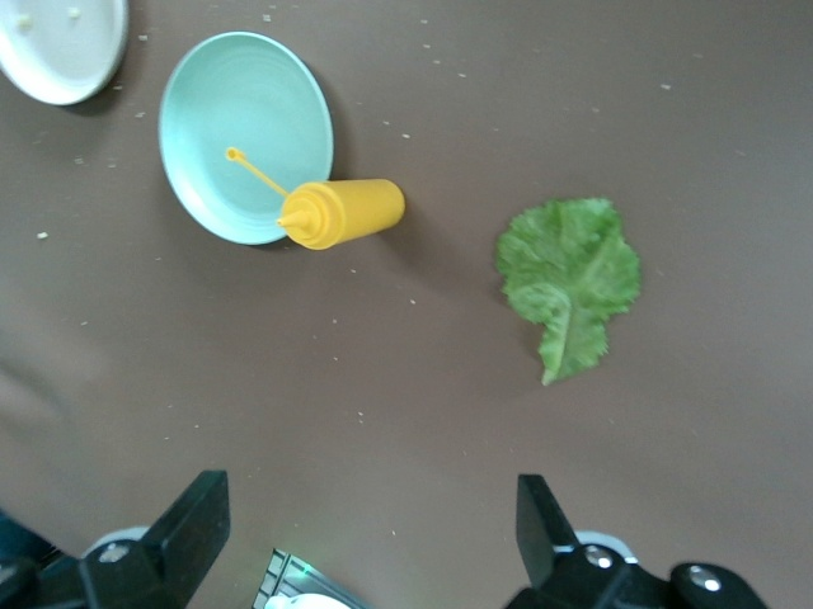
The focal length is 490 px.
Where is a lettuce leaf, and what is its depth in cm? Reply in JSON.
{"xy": [568, 267], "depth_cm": 42.8}
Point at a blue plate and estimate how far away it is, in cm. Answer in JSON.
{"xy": [241, 91], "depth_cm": 48.7}
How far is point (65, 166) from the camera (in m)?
0.592
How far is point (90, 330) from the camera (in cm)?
64.9
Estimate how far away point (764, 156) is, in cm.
36.9
